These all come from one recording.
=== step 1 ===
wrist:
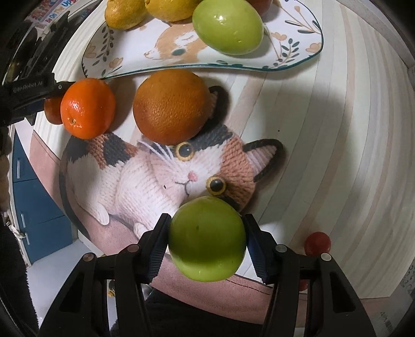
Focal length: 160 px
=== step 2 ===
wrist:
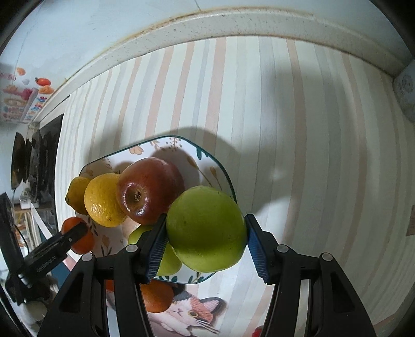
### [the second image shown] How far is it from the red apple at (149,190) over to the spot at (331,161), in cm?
17.7 cm

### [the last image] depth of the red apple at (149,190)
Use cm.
12.1 cm

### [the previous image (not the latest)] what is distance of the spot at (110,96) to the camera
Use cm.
11.7 cm

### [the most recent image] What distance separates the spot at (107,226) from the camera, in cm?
15.2 cm

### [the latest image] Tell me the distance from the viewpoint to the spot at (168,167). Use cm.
14.0 cm

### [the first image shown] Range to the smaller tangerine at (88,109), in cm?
10.2 cm

